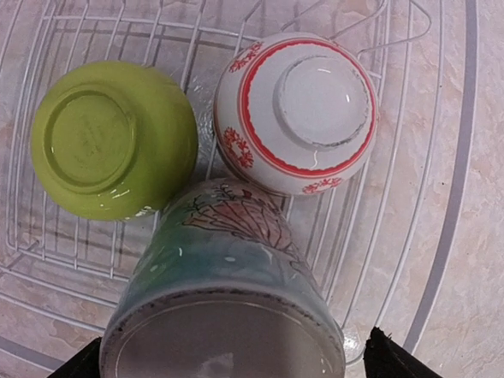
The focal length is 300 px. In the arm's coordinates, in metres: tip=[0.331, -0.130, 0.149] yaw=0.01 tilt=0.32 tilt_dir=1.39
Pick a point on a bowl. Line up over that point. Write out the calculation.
Bowl: pixel (295, 113)
Where the gripper would land: (238, 355)
Gap right in the picture ≈ 0.034 m
Gap up in the picture ≈ 0.087 m
Picture right, in the arm's axes = (cos(yaw), sin(yaw)) = (cos(0.01), sin(0.01)) = (1.000, 0.010)
Picture up, in the arm's axes = (-sin(yaw), cos(yaw)) = (-0.010, 1.000)
Move = gap right × picture right + gap up × picture up = 0.034 × (1.000, 0.010) + 0.087 × (-0.010, 1.000) = (0.033, 0.087) m
Goal = tip + move = (0.331, -0.130) + (0.033, 0.087) = (0.364, -0.043) m
Length of the move = √(0.033² + 0.087²) = 0.093 m
Lined up before moving (within 0.02 m)? 0.093 ≥ 0.02, so no
